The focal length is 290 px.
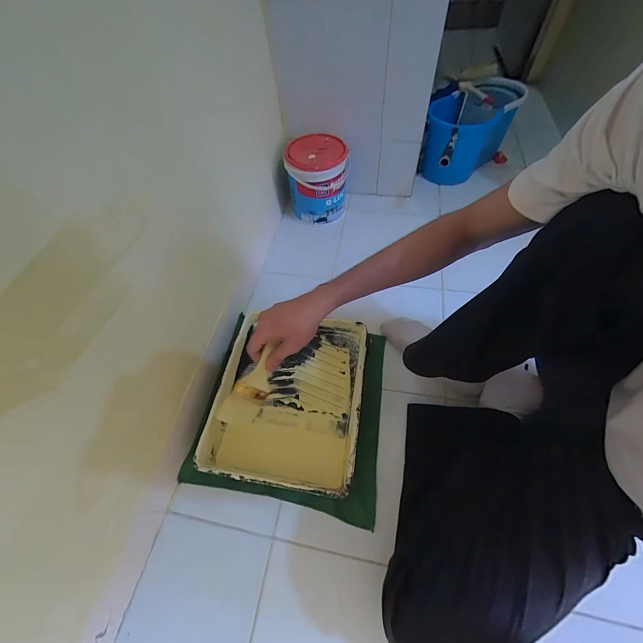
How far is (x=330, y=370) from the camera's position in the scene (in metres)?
0.63

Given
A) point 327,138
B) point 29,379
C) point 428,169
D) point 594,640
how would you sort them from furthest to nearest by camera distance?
point 428,169 → point 327,138 → point 594,640 → point 29,379

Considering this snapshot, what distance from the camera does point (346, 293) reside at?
420mm

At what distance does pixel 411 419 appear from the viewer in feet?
1.89

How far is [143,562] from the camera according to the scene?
0.50 meters

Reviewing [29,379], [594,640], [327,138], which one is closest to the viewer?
[29,379]

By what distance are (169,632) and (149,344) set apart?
0.47 metres

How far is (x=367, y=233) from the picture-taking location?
1.04 metres

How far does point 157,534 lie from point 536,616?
580mm

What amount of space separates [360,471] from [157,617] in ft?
1.30

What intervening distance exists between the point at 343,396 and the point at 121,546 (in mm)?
458

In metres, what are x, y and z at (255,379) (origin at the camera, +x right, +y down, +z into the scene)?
(-0.101, 0.089, 0.449)

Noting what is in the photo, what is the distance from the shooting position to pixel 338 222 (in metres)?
0.94

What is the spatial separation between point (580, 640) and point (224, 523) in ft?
1.87

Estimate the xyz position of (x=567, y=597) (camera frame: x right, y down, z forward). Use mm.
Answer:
(311, 349, 371)

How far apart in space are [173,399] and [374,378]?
43.8 cm

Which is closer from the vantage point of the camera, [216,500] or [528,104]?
[216,500]

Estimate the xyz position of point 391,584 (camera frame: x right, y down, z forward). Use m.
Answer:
(0.093, 0.349, 0.389)

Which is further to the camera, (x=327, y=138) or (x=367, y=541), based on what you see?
(x=327, y=138)

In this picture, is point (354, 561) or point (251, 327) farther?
point (251, 327)

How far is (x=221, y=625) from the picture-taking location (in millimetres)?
471

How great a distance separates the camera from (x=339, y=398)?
23.84 inches

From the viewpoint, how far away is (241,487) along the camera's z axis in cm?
55.0
